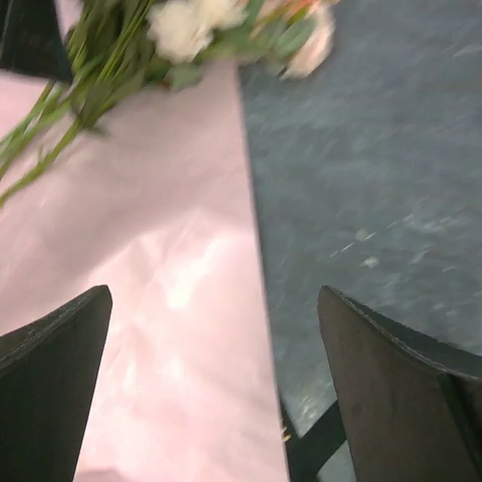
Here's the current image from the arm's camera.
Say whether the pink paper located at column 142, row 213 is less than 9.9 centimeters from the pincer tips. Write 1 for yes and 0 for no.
0
